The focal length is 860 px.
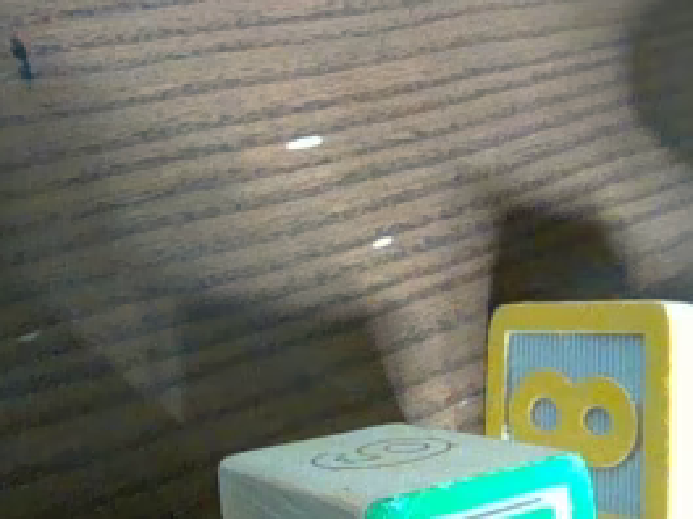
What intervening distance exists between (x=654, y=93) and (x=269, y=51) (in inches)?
3.03

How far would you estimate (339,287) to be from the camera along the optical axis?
117mm

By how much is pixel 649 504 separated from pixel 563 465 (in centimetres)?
2.1

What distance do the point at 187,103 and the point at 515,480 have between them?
0.058 meters

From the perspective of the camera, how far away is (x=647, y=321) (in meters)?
0.111

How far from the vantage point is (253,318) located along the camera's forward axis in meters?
0.109

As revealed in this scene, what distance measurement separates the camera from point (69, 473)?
3.68 inches

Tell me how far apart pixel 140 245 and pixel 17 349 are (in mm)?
19

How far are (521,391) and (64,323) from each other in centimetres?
6.5

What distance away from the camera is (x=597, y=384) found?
4.53 inches

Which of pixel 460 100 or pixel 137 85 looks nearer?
pixel 137 85

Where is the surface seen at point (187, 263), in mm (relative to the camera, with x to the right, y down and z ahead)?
(-20, 0, 104)

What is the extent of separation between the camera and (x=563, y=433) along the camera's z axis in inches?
4.65

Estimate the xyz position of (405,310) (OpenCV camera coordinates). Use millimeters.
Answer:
(8, 7, 123)

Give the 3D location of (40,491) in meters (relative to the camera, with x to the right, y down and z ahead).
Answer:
(-0.034, 0.026, 0.091)

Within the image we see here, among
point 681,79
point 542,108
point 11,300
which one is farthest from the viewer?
point 681,79

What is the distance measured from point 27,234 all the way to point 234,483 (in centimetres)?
3.8

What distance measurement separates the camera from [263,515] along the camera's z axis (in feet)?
0.308

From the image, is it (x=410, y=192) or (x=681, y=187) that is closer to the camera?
(x=410, y=192)

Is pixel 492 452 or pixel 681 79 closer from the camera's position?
pixel 492 452

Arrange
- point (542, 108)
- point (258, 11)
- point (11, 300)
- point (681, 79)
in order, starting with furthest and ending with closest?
1. point (681, 79)
2. point (542, 108)
3. point (258, 11)
4. point (11, 300)

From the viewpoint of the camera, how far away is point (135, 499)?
98mm

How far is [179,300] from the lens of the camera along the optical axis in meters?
0.103
